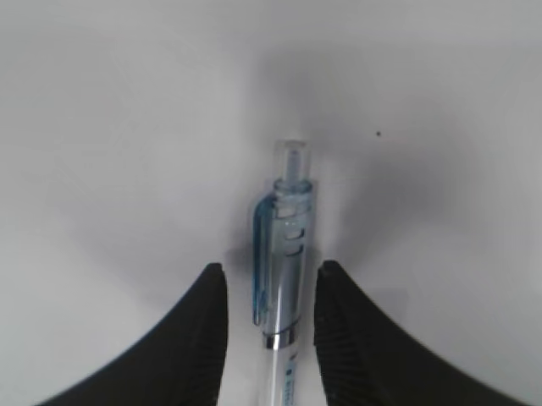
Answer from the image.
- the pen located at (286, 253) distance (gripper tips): 0.4 in
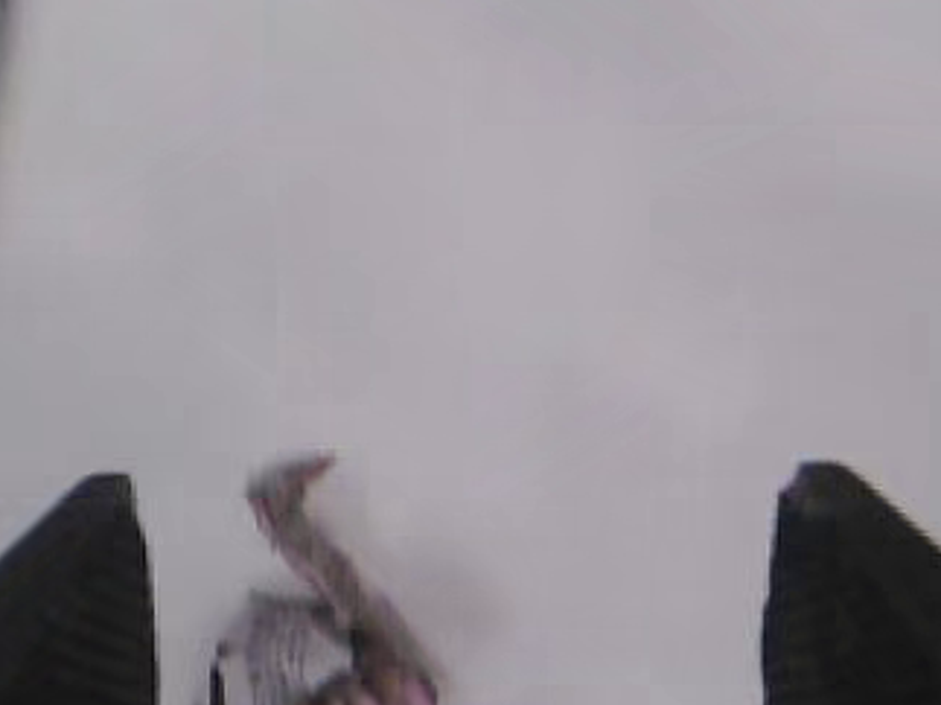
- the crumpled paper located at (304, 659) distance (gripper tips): 7.1 in
